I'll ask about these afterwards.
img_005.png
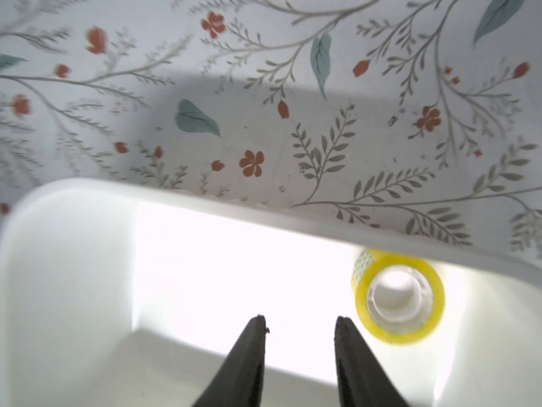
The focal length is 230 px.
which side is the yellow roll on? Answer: right
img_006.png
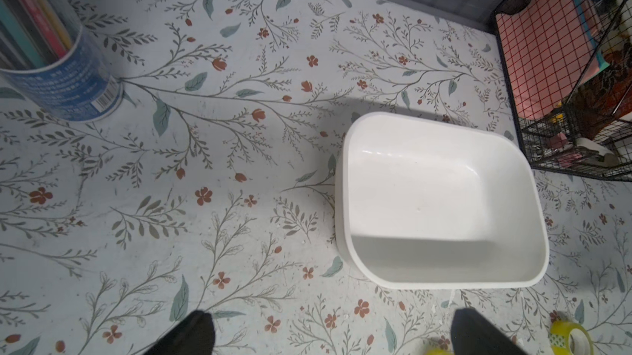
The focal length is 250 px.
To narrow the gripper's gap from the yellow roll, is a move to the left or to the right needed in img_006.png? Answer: right
